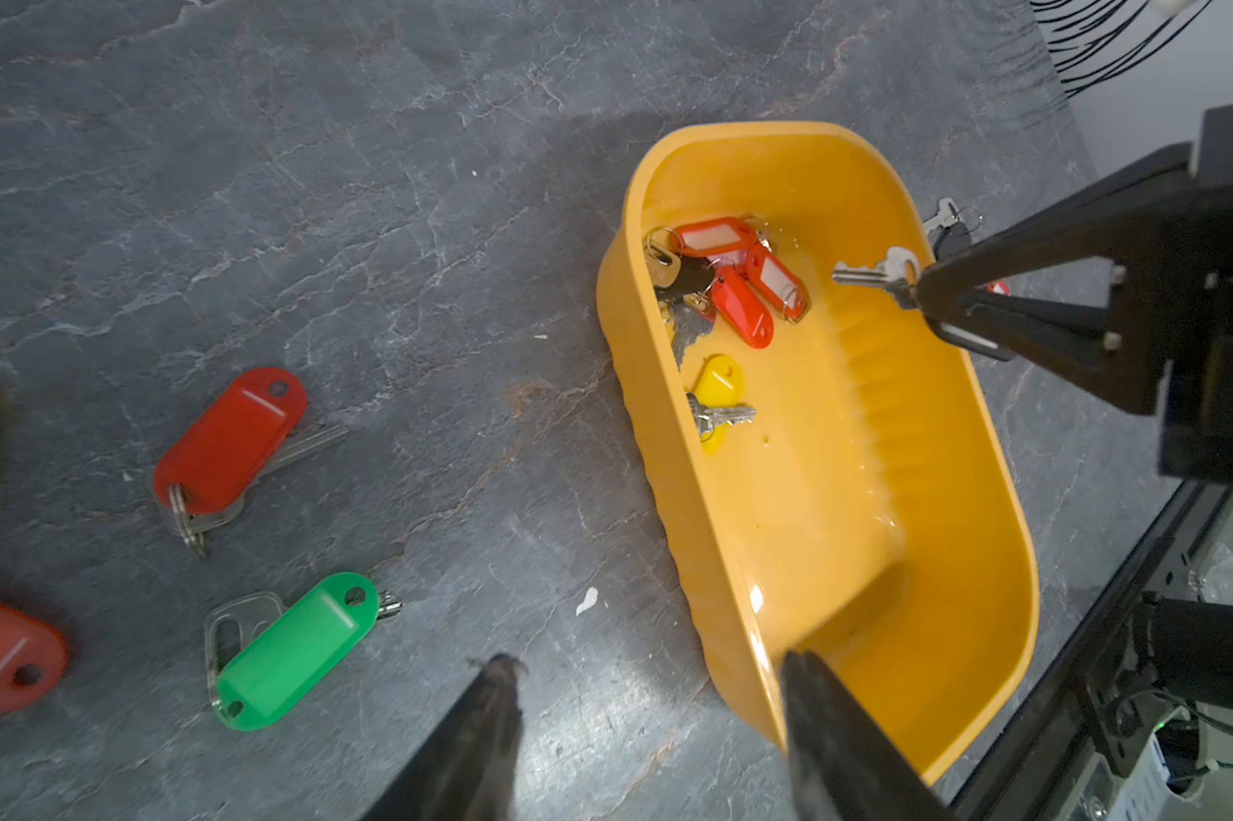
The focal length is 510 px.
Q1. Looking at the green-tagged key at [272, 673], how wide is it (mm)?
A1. 22 mm, roughly.

